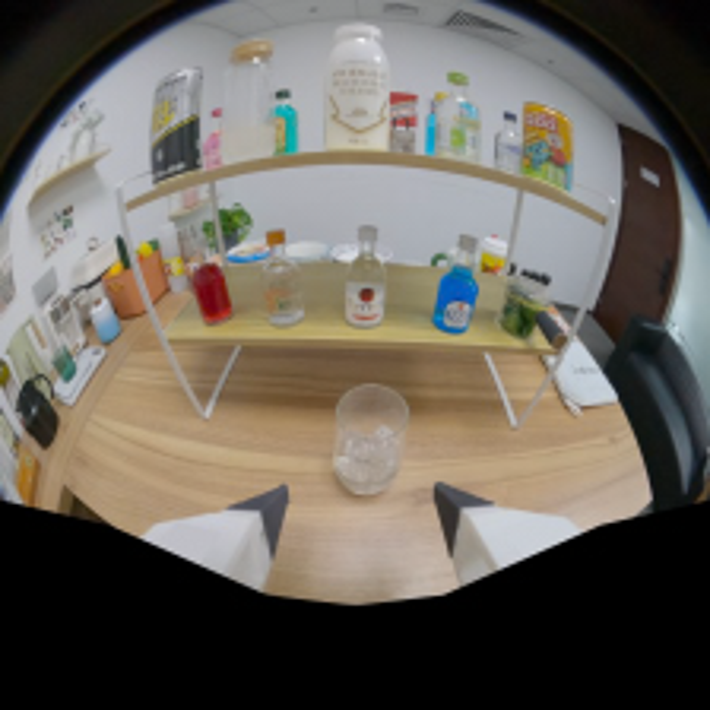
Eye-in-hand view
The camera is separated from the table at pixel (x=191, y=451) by 32.8 cm.
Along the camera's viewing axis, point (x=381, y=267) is 24.5 cm out.
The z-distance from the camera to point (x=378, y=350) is 49.8 cm.
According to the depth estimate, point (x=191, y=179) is 15.6 cm from the camera.
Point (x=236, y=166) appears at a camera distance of 15.5 cm.
